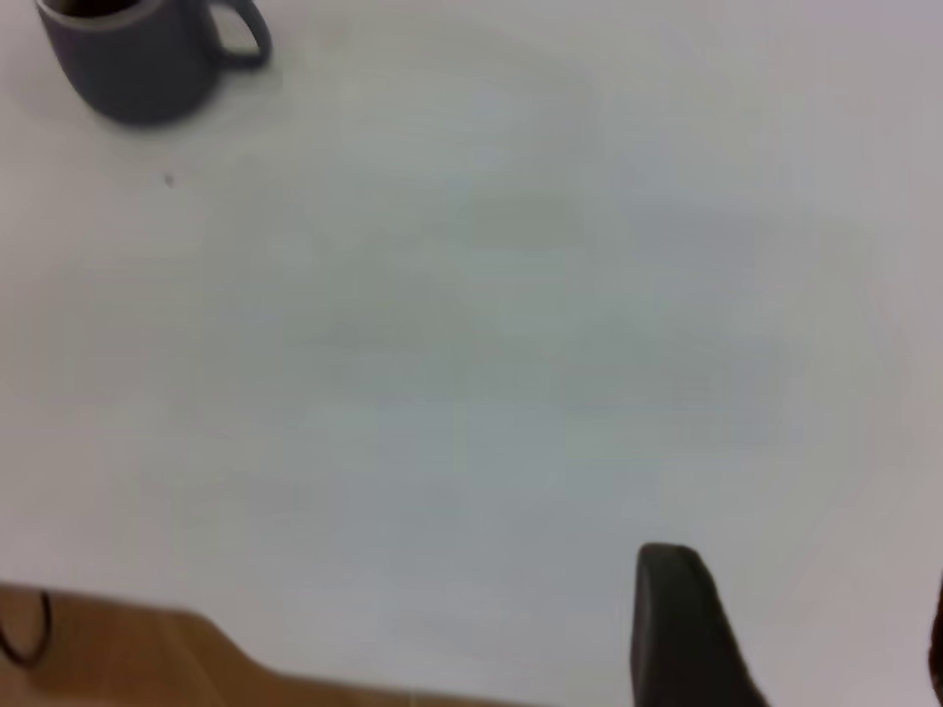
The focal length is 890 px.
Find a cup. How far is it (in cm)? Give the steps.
Pixel: (140, 67)
Edge pixels: (59, 63), (268, 63)
Size in pixels = 268 - 59 = 209 px
Real size: about 12.6 cm
Depth = focal length * real size / size in pixels = 890 * 12.6 / 209 = 53.7 cm
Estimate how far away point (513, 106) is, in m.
0.576
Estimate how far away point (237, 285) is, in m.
0.529
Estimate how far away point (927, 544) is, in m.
0.471
